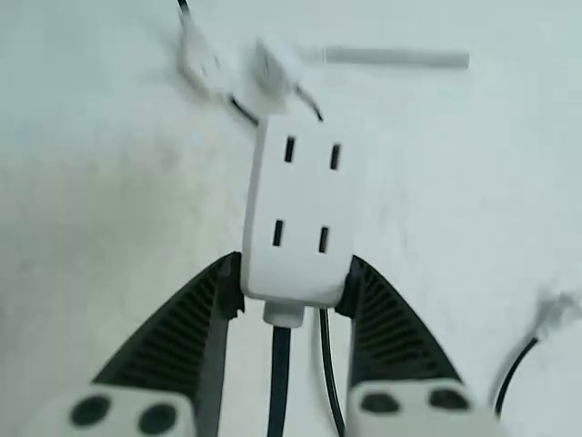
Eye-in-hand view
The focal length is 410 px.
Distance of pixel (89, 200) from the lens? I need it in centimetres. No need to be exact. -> 31
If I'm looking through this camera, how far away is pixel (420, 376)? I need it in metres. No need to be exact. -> 0.08
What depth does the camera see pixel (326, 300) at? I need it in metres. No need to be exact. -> 0.12
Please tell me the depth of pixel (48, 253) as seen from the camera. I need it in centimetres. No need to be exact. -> 29
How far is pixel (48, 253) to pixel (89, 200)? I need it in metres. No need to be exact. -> 0.05
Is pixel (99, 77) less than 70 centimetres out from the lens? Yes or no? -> Yes
